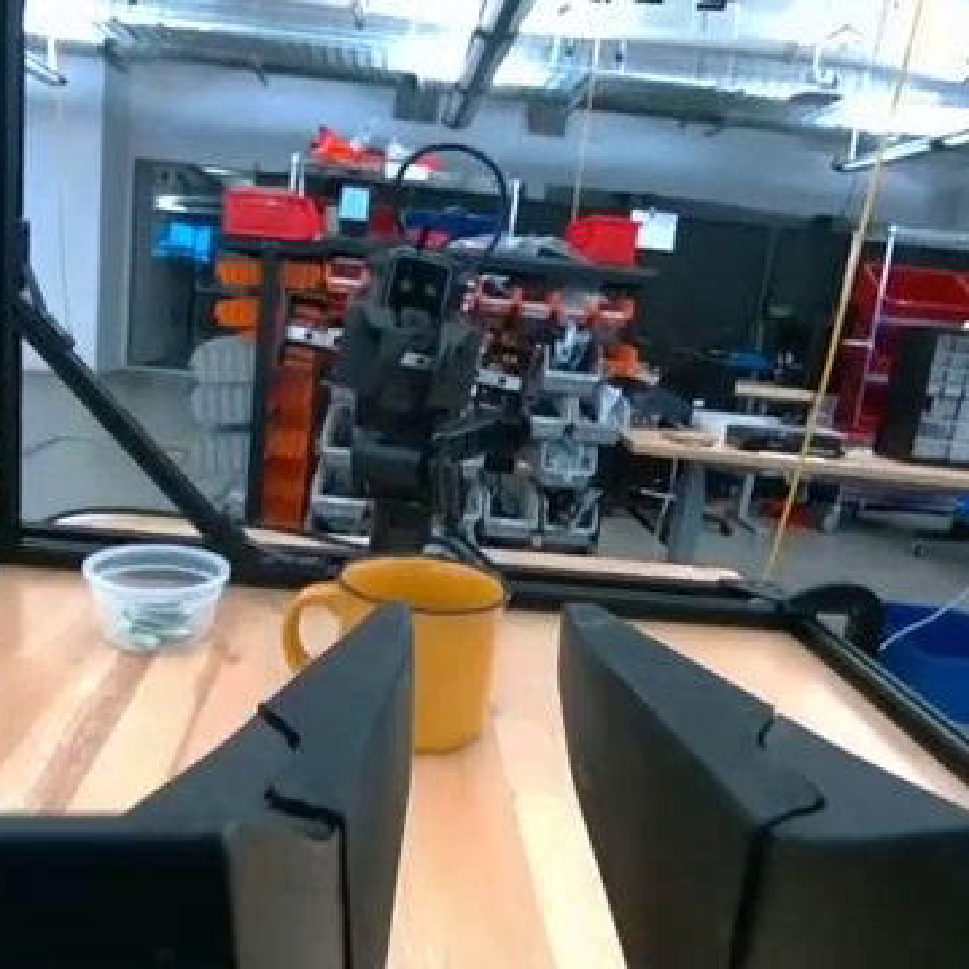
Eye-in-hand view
Teleop question: on the wrist feed, do I drive up or down to aim at the cup at 450,671? Down
Question for the scene: gripper goes 10cm ahead in its facing direction — is the cup at 450,671 still beyond it? Write 1 for yes and 0 for no. 1
